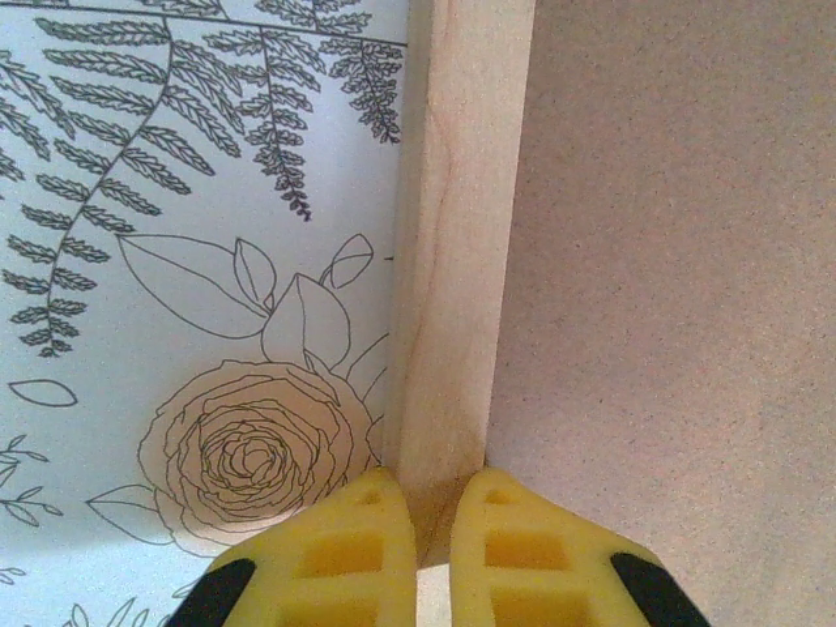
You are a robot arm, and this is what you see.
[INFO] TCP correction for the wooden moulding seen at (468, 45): 0.5 cm to the right / 7.5 cm up
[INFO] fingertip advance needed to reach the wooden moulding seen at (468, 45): 1.4 cm
